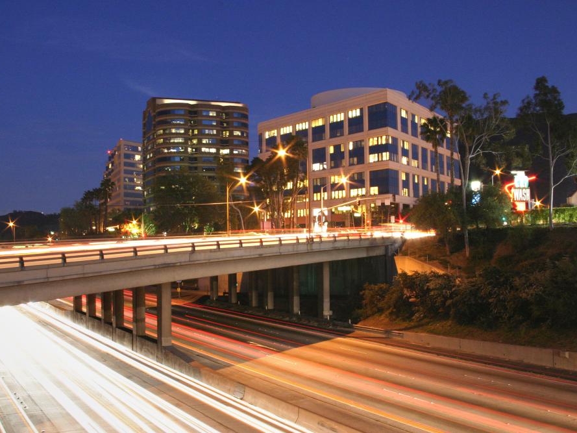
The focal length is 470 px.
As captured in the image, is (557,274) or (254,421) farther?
(557,274)

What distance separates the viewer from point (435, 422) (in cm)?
1719

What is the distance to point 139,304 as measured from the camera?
31.0 m

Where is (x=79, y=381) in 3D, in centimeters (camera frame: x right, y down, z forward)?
(-1062, 838, 2376)

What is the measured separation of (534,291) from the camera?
29907mm

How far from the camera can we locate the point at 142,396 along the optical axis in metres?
21.1

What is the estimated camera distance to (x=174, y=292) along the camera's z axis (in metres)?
64.2

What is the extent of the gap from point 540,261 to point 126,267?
35037 millimetres

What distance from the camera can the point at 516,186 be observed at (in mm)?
61407

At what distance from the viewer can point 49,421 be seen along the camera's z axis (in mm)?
18258

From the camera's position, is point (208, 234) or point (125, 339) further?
point (208, 234)

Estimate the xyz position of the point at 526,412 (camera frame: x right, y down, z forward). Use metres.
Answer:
(9.13, 7.53, 18.34)

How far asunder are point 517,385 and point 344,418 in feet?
30.7

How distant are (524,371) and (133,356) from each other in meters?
22.6

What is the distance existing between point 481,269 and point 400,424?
31691 mm

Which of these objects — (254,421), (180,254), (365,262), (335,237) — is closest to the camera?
(254,421)

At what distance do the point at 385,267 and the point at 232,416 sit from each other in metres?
35.9

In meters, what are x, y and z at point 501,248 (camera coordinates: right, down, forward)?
(21.15, 3.17, 47.47)

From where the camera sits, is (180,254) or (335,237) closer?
(180,254)

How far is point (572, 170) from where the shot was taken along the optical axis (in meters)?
53.9

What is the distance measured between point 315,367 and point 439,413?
8772mm

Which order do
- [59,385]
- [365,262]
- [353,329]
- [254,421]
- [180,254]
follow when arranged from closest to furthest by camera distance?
[254,421], [59,385], [180,254], [353,329], [365,262]

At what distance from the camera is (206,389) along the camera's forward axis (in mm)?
21838
